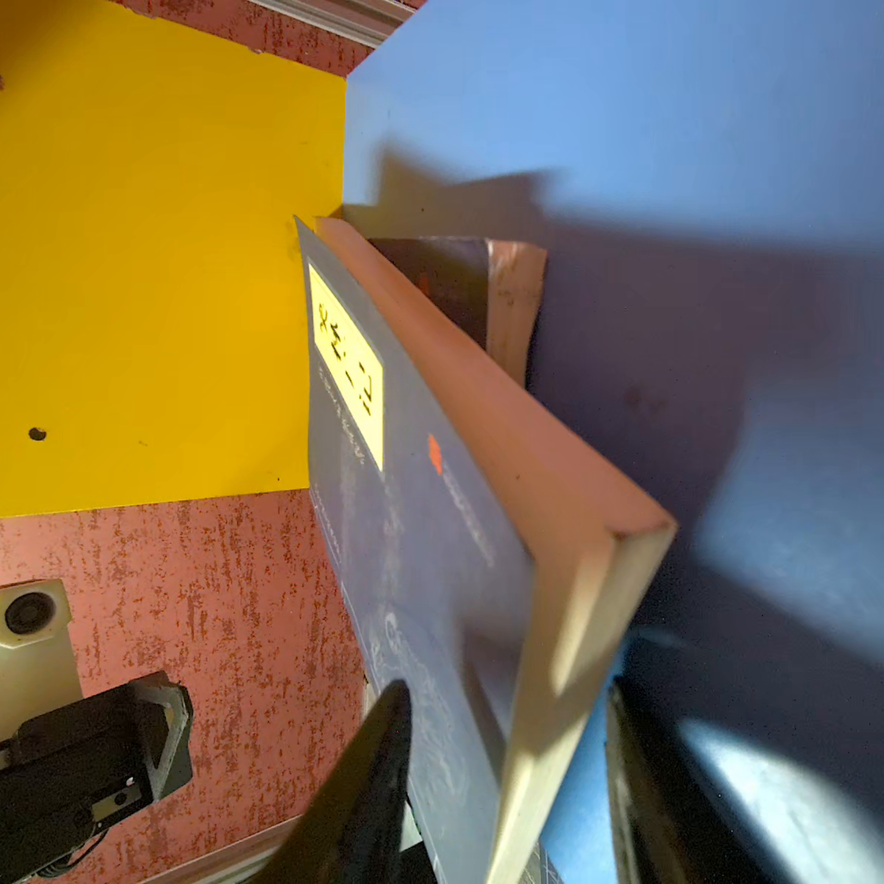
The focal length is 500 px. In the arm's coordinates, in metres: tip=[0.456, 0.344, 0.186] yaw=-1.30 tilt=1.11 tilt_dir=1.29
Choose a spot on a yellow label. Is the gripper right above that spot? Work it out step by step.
Yellow label: pixel (349, 357)
Going straight down, the gripper lands at: (495, 712)
Error right in the picture ≈ -0.063 m
Error up in the picture ≈ 0.071 m
Picture right, in the arm's axes = (cos(yaw), sin(yaw)) = (cos(-1.30), sin(-1.30)) = (0.267, -0.964)
Picture up, in the arm's axes = (-sin(yaw), cos(yaw)) = (0.964, 0.267)
Move = error right × picture right + error up × picture up = -0.063 × (0.267, -0.964) + 0.071 × (0.964, 0.267) = (0.052, 0.080) m
Goal = tip + move = (0.456, 0.344) + (0.052, 0.080) = (0.508, 0.424) m
Distance to move = √(0.052² + 0.080²) = 0.095 m
Lined up (within 0.02 m)? 0.095 ≥ 0.02, so no
